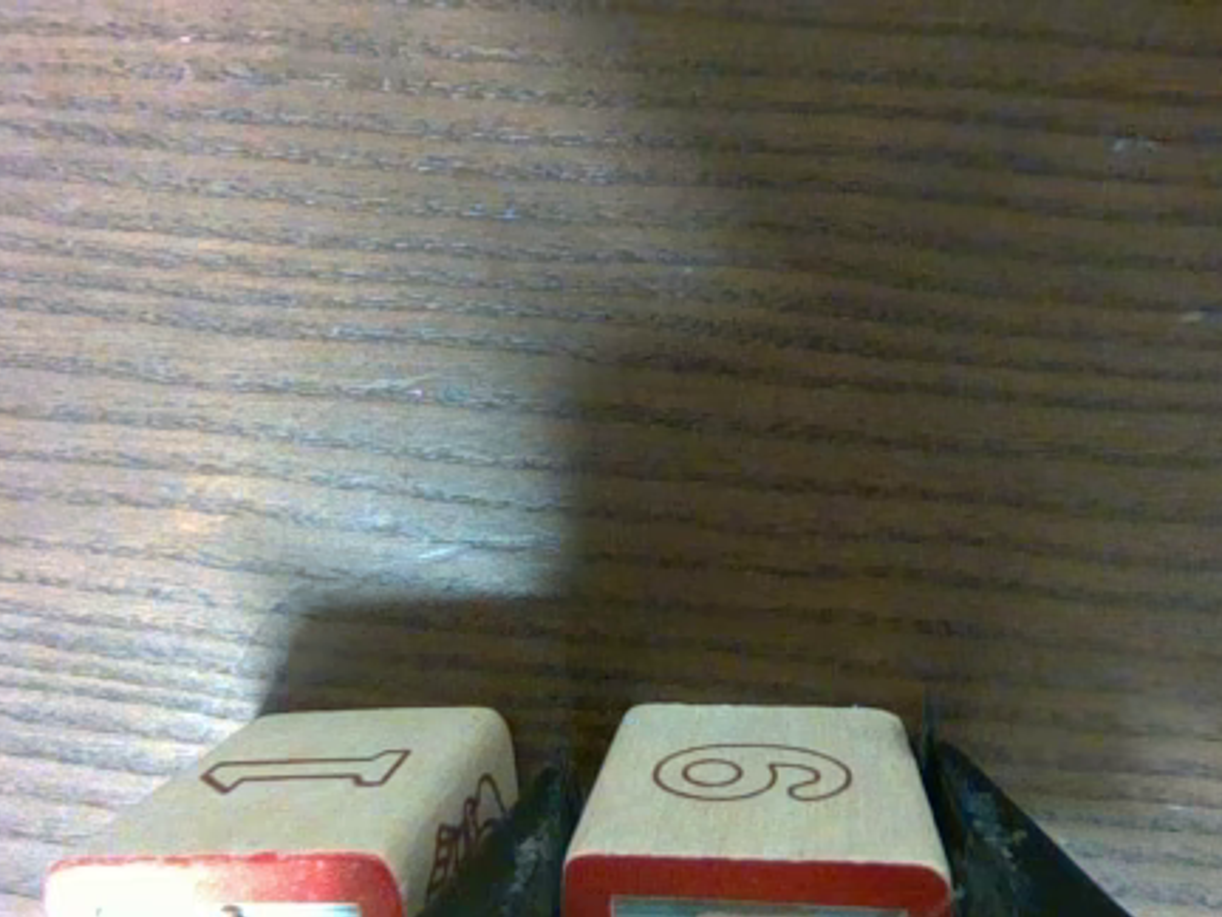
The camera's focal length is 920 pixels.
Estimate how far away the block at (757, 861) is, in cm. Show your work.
Physical span ≈ 3.0 cm
Edges: (567, 861), (943, 861)
Span in pixels = 943 - 567 = 376 px
Distance from the camera = focal length · physical span / span in pixels = 920 · 3.0 / 376 = 7.3 cm
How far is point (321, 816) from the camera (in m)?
0.077
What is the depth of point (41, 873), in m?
0.107
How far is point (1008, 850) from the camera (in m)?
0.071
